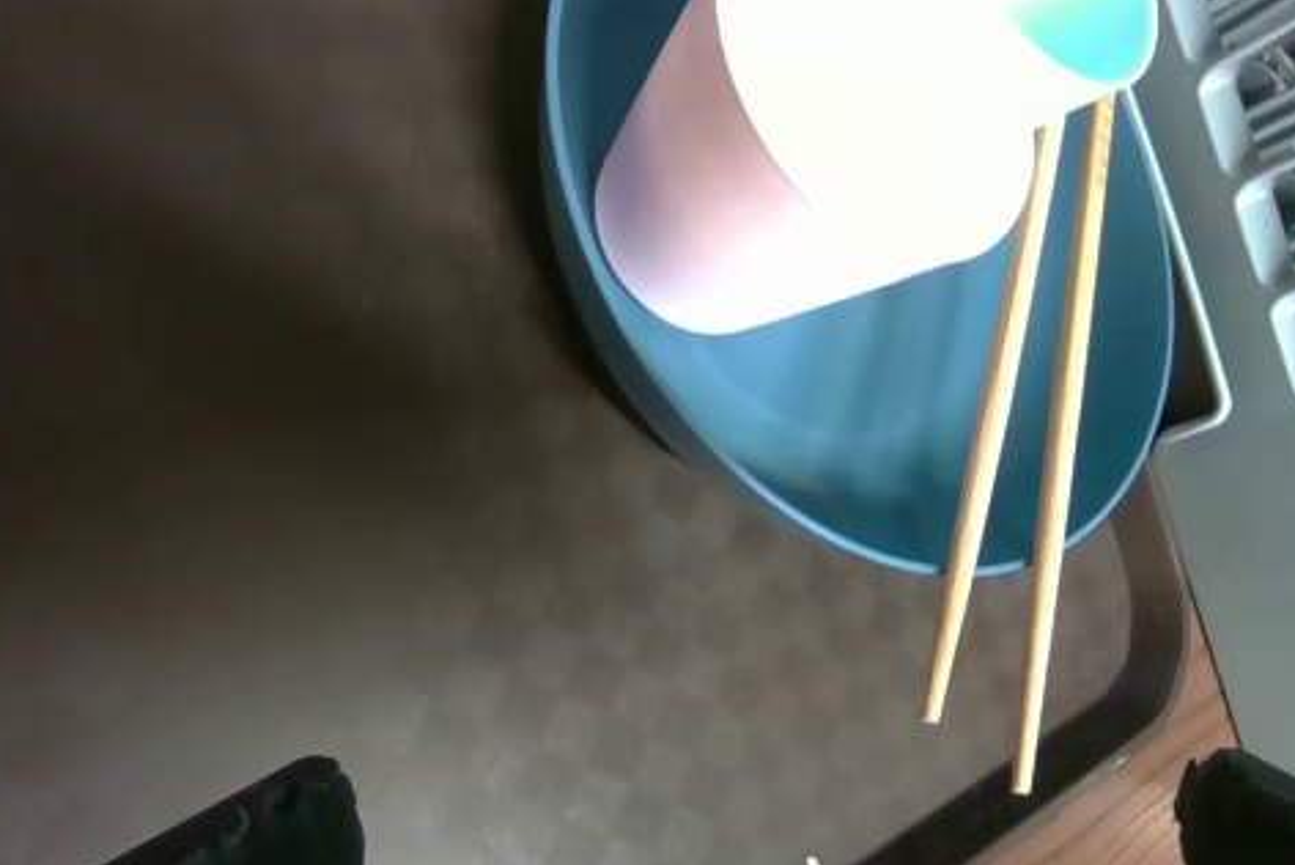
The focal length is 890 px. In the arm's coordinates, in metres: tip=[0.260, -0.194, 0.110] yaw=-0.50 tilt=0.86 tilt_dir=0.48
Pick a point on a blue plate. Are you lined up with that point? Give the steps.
Blue plate: pixel (816, 407)
Spot straight below the gripper: (461, 743)
Error right in the image ≈ 0.089 m
Error up in the image ≈ 0.090 m
Image right, in the arm's axes = (cos(yaw), sin(yaw)) = (cos(-0.50), sin(-0.50)) = (0.878, -0.479)
Image up, in the arm's axes = (-sin(yaw), cos(yaw)) = (0.479, 0.878)
Move = error right * image right + error up * image up = 0.089 * (0.878, -0.479) + 0.090 * (0.479, 0.878) = (0.121, 0.036) m
New position = tip + move = (0.260, -0.194) + (0.121, 0.036) = (0.381, -0.158) m
Distance to move = sqrt(0.121^2 + 0.036^2) = 0.126 m
Lined up (within 0.02 m)? 0.126 >= 0.02, so no
